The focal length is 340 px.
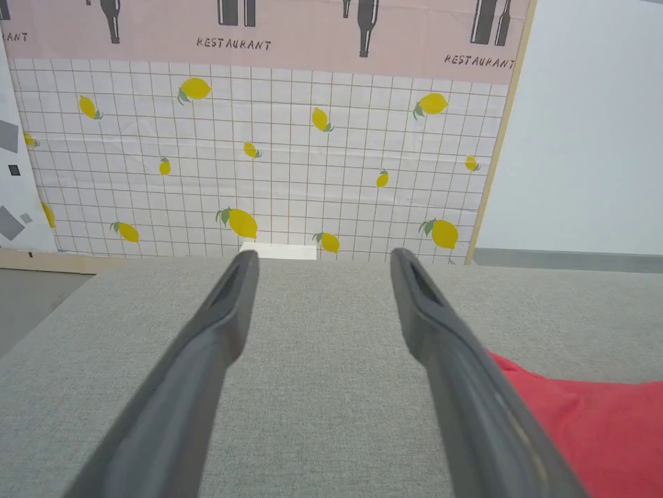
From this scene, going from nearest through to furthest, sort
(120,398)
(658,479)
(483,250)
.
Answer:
(658,479), (120,398), (483,250)

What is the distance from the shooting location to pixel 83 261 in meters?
0.995

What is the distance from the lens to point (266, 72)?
0.785 meters

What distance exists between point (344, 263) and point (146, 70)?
70.5 centimetres

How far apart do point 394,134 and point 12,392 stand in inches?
33.75

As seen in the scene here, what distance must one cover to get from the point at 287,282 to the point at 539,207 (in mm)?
1091

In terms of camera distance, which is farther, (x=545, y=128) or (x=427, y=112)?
(x=545, y=128)

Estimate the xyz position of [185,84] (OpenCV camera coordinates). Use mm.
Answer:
(-359, -405, 783)

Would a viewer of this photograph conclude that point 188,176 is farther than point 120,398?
Yes

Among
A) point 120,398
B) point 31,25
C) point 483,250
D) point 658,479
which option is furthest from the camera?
point 483,250

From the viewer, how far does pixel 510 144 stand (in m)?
1.076

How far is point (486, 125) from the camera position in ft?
2.869

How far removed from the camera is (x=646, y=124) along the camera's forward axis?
1070mm

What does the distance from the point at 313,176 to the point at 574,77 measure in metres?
0.834

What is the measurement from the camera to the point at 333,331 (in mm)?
336

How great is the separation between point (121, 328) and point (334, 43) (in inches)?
29.48

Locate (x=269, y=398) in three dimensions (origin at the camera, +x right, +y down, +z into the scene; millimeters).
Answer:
(-49, 117, 264)

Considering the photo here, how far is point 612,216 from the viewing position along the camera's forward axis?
1.207 meters

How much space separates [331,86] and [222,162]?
34.3cm

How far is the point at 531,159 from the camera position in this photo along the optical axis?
3.612ft

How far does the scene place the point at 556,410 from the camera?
238mm

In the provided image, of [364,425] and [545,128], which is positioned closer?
[364,425]

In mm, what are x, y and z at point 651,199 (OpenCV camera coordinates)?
(1109, -171, 1187)
